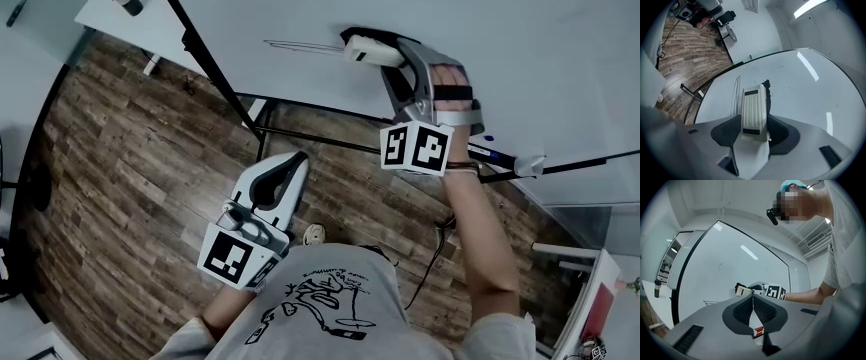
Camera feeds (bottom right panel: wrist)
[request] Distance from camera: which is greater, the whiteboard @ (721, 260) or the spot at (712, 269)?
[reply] I'd go with the whiteboard @ (721, 260).
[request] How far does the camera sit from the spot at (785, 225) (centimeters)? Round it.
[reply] The camera is 158 cm from the spot at (785, 225).
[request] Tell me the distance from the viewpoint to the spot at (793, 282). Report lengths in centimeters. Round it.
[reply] 125 cm or so.
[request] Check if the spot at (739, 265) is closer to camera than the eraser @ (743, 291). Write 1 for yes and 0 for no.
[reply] 0
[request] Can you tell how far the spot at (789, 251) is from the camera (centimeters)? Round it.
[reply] Roughly 168 cm.
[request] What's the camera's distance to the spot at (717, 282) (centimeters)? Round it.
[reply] Approximately 24 cm.
